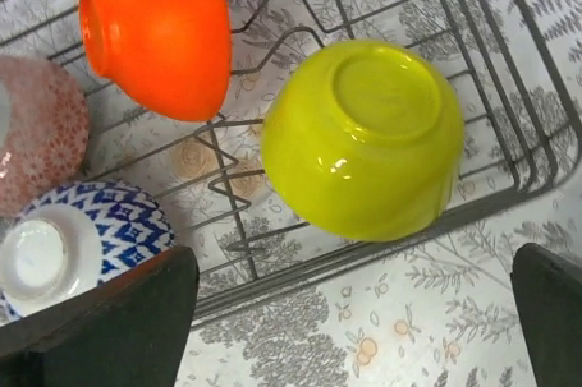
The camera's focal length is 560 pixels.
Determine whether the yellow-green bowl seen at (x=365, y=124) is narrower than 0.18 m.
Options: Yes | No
Yes

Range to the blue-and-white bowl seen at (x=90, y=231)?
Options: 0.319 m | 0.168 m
0.319 m

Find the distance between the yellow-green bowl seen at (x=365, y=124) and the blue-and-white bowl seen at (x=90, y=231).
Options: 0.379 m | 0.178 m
0.178 m

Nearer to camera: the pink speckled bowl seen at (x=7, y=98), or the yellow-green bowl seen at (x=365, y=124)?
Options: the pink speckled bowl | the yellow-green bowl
the yellow-green bowl

